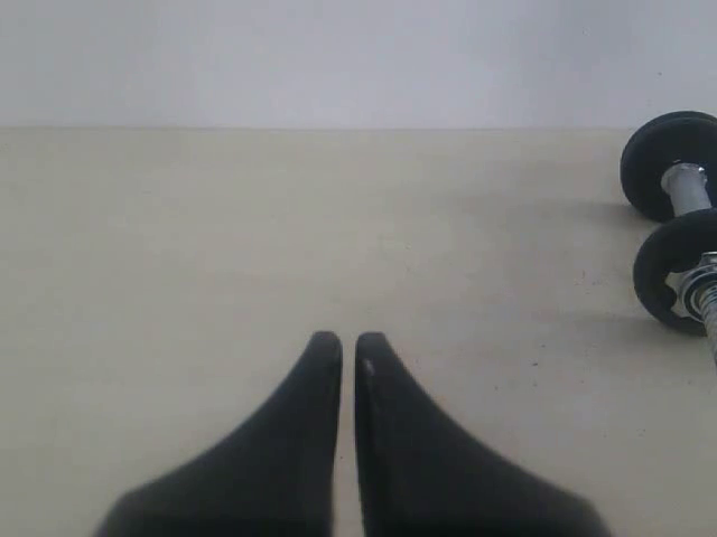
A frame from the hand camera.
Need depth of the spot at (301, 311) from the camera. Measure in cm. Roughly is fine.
40
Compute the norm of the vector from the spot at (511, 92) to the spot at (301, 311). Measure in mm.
401
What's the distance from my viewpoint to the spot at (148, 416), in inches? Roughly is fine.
13
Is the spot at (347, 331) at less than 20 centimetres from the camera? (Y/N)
N
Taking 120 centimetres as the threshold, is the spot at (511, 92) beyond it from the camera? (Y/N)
N
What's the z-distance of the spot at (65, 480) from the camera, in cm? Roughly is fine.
29
